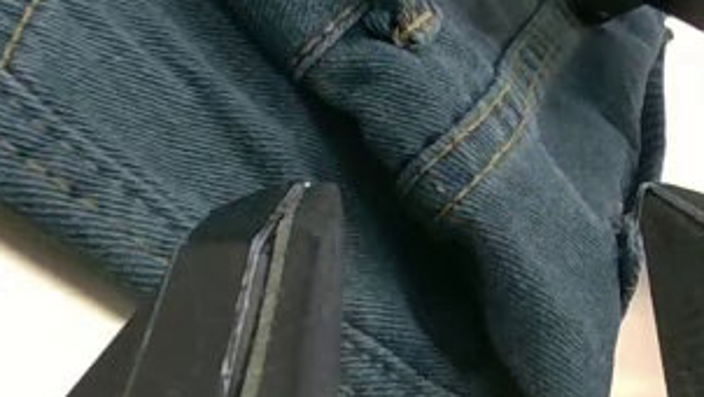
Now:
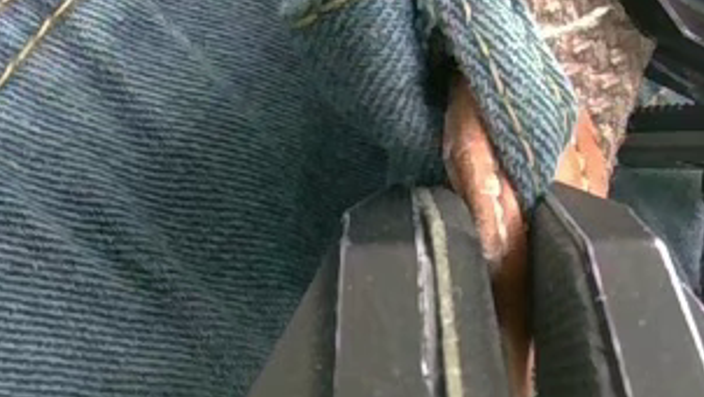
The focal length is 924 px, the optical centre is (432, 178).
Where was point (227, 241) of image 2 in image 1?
[247, 55]
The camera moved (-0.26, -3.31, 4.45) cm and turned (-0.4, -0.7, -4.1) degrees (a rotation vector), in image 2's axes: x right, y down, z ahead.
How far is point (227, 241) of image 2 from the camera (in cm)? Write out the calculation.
In image 1: (247, 55)
Lens distortion: small
With the camera's turn undone = (247, 55) rotated by (0.4, 0.7, 4.1) degrees = (268, 36)
Shift in y = 36 - 241 = -205 px
Pixels from centre = 36 - 178 = -142 px
Depth = (focal length * move down - pixels from centre * move ahead) / shift = (924 * (-3.31) - (-142) * 4.45) / (-205) = (-3058.44 - (-631.9)) / (-205) = -2426.54 / (-205) = 11.8 cm
